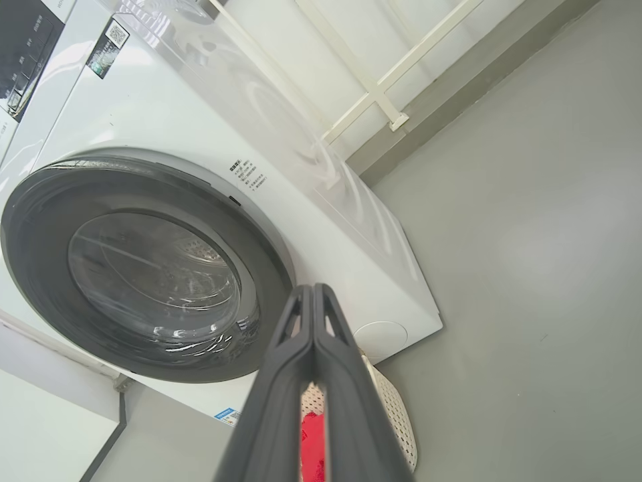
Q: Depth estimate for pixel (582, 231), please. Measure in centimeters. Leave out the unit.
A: 62.5
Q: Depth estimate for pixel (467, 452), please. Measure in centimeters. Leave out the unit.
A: 50.4
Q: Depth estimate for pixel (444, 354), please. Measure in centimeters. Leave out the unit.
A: 66.2
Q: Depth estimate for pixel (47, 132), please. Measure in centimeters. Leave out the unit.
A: 44.5
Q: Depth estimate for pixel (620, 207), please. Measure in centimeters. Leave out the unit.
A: 60.0
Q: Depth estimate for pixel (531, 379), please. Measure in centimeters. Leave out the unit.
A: 51.2
